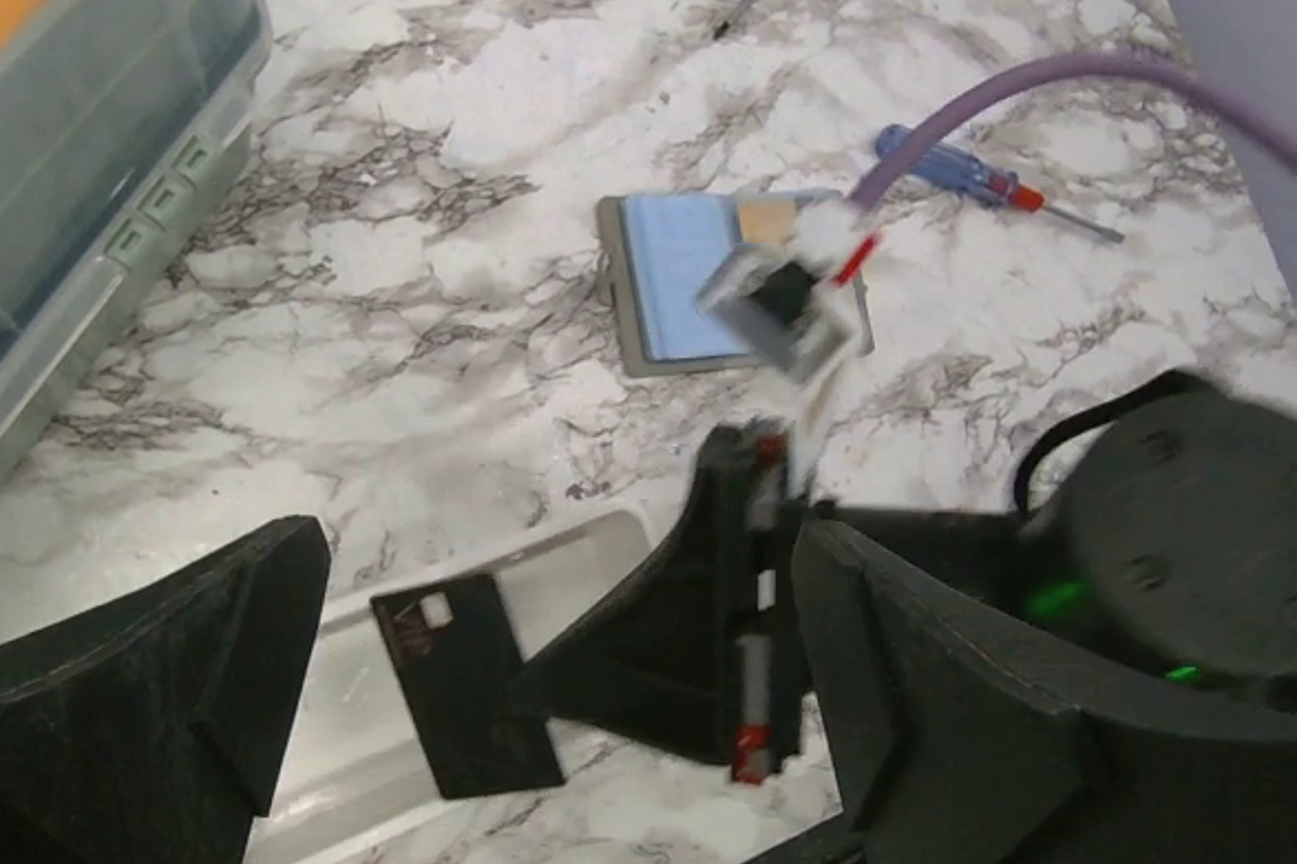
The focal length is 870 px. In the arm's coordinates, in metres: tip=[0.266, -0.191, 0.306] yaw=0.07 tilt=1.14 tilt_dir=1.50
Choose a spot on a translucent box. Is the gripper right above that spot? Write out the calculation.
Translucent box: pixel (76, 38)
Going straight down, the gripper lands at: (431, 594)
Error right in the picture ≈ -0.119 m
Error up in the picture ≈ 0.156 m
Picture right, in the arm's axes = (cos(yaw), sin(yaw)) = (cos(0.07), sin(0.07)) = (0.998, 0.070)
Picture up, in the arm's axes = (-sin(yaw), cos(yaw)) = (-0.070, 0.998)
Move = error right × picture right + error up × picture up = -0.119 × (0.998, 0.070) + 0.156 × (-0.070, 0.998) = (-0.130, 0.147) m
New position = tip + move = (0.266, -0.191) + (-0.130, 0.147) = (0.136, -0.044) m
Length of the move = √((-0.130)² + 0.147²) = 0.196 m
Lined up (within 0.02 m)? 0.196 ≥ 0.02, so no
